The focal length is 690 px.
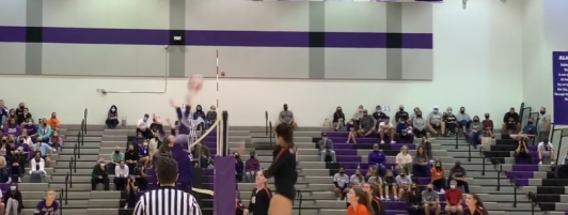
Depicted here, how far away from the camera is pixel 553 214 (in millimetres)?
22304

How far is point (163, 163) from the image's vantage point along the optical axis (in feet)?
16.9

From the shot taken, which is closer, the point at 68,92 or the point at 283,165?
the point at 283,165

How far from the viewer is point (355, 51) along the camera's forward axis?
27673 millimetres

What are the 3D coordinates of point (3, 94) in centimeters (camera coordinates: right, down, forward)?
(-1063, -49, 2529)

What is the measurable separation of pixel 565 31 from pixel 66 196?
19.3 metres

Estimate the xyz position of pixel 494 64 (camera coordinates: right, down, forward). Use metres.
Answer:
(8.43, -1.72, 28.77)

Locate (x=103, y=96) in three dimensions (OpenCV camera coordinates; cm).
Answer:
(-696, -41, 2599)

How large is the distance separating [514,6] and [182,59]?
13622 millimetres

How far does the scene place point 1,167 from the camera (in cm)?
2090

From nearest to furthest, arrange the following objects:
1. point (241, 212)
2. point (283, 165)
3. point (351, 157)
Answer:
point (283, 165) → point (241, 212) → point (351, 157)

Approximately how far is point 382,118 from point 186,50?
795 centimetres

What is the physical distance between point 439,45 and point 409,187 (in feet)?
28.6

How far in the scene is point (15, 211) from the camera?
1894 cm

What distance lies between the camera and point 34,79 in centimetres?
2552

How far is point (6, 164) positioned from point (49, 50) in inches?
226

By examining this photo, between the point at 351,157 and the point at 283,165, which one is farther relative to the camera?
the point at 351,157

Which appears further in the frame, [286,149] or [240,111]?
[240,111]

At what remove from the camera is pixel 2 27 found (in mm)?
25235

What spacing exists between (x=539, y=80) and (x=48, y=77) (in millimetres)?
18836

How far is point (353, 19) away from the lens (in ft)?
90.8

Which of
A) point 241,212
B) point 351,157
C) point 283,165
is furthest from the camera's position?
point 351,157

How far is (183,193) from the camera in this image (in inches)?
201
